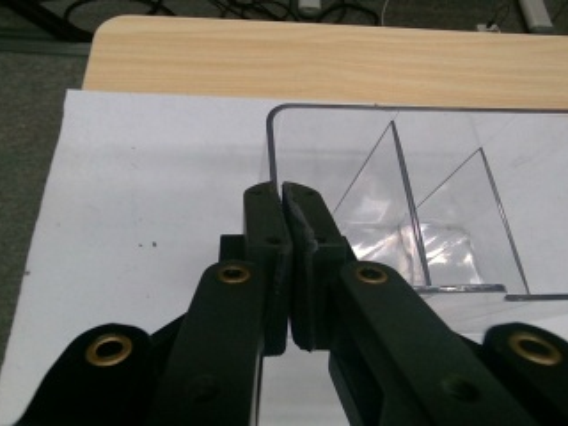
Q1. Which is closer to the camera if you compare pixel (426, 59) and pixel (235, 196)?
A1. pixel (235, 196)

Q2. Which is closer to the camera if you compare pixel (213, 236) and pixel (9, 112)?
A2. pixel (213, 236)

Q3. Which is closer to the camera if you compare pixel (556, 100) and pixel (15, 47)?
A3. pixel (556, 100)

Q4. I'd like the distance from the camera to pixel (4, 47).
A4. about 96.8 cm

